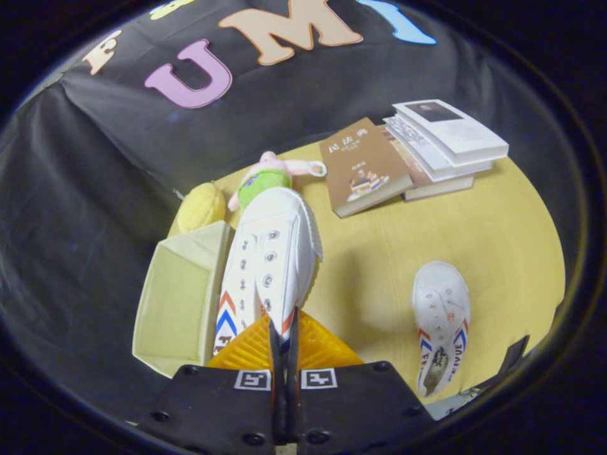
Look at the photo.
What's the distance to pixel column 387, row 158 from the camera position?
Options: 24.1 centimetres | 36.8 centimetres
36.8 centimetres

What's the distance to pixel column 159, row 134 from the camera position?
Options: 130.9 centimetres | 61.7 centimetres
61.7 centimetres

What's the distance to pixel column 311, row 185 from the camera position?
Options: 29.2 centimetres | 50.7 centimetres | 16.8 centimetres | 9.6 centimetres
50.7 centimetres

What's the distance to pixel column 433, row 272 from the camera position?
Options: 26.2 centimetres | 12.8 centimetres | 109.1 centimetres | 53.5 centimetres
26.2 centimetres

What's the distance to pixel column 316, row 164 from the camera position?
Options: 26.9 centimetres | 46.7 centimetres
46.7 centimetres

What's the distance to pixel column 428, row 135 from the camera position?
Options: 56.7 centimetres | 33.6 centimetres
33.6 centimetres

